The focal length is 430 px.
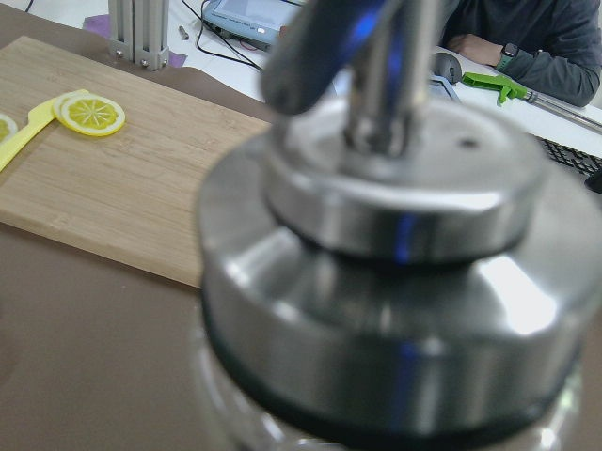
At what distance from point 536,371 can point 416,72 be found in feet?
0.30

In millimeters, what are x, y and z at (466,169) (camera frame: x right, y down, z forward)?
(49, -16, 129)

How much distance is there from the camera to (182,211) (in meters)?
0.40

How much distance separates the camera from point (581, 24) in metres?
1.05

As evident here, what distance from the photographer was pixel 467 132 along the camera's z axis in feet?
0.47

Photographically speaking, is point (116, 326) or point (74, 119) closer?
point (116, 326)

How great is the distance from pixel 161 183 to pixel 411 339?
1.145ft

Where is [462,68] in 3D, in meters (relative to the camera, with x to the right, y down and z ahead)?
(0.389, -0.380, 1.055)

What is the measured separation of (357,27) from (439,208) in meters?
0.05

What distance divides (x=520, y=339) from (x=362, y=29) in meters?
0.09

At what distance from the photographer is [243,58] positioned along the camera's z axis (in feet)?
2.71

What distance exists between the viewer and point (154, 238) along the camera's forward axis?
14.68 inches

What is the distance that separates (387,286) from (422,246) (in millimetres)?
15

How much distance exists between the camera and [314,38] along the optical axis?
10.1cm

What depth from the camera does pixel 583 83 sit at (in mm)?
1058

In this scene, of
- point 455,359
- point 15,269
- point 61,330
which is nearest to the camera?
point 455,359

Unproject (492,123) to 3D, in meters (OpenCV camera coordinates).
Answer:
(0.066, -0.035, 0.152)

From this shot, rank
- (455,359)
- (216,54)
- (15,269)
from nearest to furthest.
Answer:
(455,359)
(15,269)
(216,54)

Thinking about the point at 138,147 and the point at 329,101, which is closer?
the point at 329,101

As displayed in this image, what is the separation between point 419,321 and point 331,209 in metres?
0.04

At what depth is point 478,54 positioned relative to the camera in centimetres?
111.1

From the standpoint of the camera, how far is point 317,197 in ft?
0.41

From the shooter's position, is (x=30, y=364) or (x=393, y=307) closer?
(x=393, y=307)
